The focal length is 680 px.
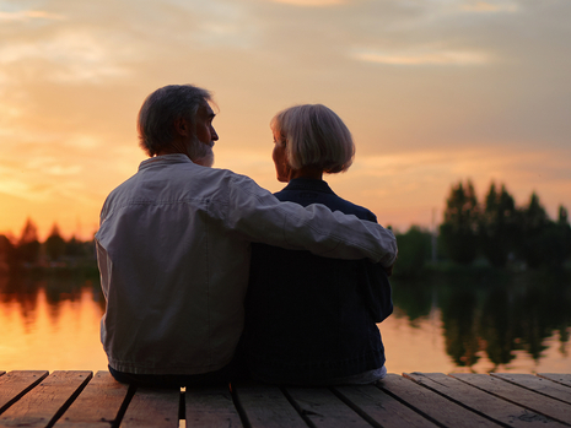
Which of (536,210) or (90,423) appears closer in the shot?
(90,423)

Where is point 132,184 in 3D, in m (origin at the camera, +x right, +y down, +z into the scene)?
(-0.57, -0.11, 2.48)

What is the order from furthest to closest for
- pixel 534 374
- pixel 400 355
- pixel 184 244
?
pixel 400 355 → pixel 534 374 → pixel 184 244

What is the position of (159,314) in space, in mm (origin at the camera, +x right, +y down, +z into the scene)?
(-451, 359, 2372)

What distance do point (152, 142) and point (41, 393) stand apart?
105cm

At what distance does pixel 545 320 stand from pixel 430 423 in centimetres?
2583

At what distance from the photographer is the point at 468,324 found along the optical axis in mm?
24242

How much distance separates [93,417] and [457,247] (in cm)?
5263

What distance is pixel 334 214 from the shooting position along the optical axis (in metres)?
2.43

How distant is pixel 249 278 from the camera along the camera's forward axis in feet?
8.35

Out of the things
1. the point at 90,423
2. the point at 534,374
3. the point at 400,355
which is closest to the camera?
the point at 90,423

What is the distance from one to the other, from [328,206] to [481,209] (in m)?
53.0

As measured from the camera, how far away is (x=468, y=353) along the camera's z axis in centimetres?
1803

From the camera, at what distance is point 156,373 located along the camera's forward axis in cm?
242

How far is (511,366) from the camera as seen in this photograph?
639 inches

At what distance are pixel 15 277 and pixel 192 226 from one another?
52559mm

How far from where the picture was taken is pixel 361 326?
259 centimetres

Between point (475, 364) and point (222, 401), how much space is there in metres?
14.9

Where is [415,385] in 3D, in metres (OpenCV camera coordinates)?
(0.49, 0.67, 2.72)

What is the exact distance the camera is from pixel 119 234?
2377 mm

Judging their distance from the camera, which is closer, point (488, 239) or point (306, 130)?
point (306, 130)

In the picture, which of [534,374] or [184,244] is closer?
[184,244]

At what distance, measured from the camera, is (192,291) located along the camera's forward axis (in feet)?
7.82
